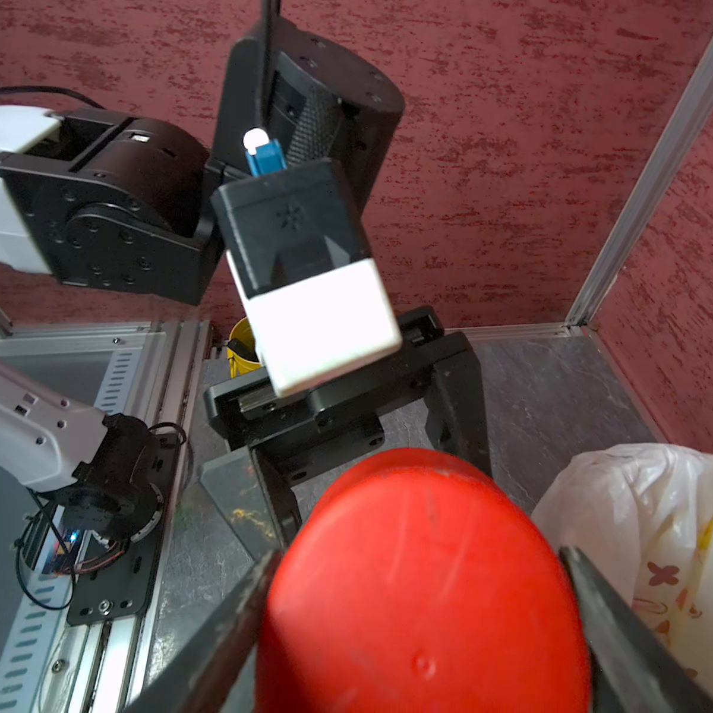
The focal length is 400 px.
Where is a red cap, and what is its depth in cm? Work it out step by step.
Position in the image: (423, 612)
Edges: (274, 580), (568, 580)
Size in the image = 568 − 274 = 294 px
Actual size ≈ 5.6 cm
Distance from the camera = focal length × actual size ÷ size in the image = 400 × 5.6 ÷ 294 = 7.6 cm
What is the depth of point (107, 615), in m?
0.406
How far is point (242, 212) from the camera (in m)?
0.110
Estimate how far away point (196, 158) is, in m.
0.210
